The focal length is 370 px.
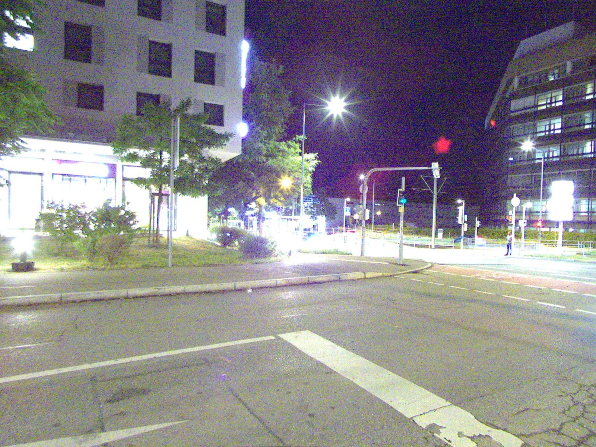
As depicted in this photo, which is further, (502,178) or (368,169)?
(502,178)

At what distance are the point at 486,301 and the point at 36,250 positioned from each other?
11954mm

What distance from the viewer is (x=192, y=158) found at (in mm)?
15013

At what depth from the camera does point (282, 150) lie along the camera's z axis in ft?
102

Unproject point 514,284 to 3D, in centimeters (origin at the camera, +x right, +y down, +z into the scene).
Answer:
(569, 154, 992)

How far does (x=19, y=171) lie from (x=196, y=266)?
1379cm

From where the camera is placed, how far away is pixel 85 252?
30.8 feet

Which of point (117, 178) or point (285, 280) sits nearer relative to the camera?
point (285, 280)

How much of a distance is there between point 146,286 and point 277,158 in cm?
2535

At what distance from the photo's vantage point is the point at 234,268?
9368mm

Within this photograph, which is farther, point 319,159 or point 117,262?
point 319,159

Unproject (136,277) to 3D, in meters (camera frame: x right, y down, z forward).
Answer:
(-3.43, 1.09, 7.63)

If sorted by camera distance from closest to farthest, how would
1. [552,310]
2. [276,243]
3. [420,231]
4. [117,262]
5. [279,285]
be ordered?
[552,310], [279,285], [117,262], [276,243], [420,231]

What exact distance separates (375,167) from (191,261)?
15.5 metres

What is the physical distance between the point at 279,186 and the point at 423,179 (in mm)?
16416

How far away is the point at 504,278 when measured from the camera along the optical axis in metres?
11.0

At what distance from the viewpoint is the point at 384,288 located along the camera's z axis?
8506 millimetres

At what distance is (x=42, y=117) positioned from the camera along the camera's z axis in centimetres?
752

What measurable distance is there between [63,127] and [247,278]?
15450 millimetres

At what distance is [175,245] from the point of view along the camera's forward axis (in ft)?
47.1

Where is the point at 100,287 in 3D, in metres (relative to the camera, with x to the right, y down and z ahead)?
(-3.64, 1.13, 6.59)

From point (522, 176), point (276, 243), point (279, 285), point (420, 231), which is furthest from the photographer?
point (420, 231)

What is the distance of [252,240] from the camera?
1232 cm
